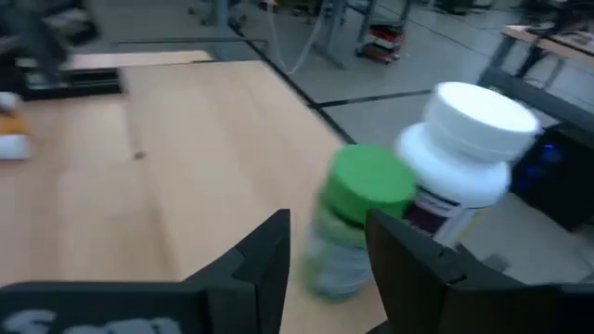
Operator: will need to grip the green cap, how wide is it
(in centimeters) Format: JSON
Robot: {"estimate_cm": 4.2}
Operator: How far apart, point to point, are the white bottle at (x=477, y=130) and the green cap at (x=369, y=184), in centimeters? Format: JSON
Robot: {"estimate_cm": 5.4}
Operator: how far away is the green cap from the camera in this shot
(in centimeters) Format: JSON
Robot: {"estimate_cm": 14.7}
